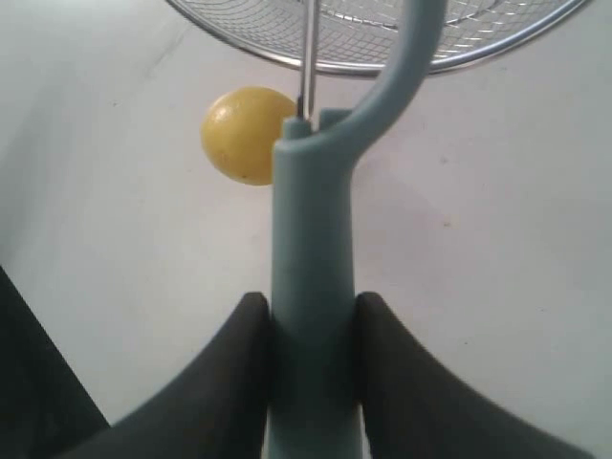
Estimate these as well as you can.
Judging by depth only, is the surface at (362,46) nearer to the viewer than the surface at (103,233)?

yes

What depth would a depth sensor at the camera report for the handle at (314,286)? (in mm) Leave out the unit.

104

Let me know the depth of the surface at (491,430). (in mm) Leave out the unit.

63

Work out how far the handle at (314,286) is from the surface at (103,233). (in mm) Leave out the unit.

317

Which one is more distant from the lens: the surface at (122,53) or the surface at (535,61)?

surface at (122,53)

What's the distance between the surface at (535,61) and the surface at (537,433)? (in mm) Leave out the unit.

222

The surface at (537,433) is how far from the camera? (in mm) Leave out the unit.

63

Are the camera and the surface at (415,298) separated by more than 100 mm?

yes

